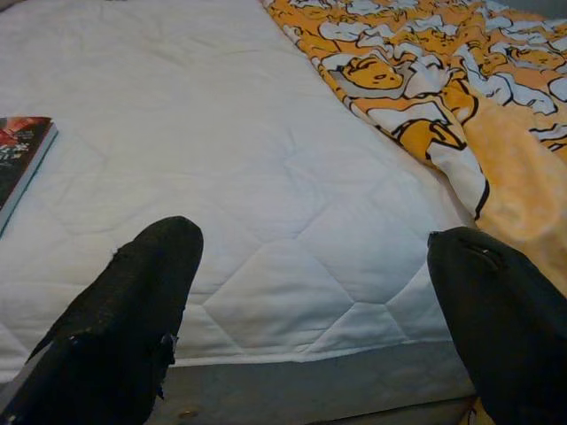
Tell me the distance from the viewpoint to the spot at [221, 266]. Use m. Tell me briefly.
Approximately 0.359 m.
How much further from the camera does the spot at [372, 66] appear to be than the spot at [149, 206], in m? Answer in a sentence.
The spot at [372, 66] is 0.281 m farther back.
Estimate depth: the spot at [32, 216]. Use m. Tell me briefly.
About 0.368 m from the camera.
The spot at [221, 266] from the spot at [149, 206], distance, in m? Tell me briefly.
0.108 m or so.
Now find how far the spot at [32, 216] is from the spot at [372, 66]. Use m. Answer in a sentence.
My estimate is 0.588 m.
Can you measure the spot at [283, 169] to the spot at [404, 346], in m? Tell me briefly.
Roughly 0.254 m in a straight line.
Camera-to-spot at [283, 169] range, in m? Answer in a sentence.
It's 0.453 m away.
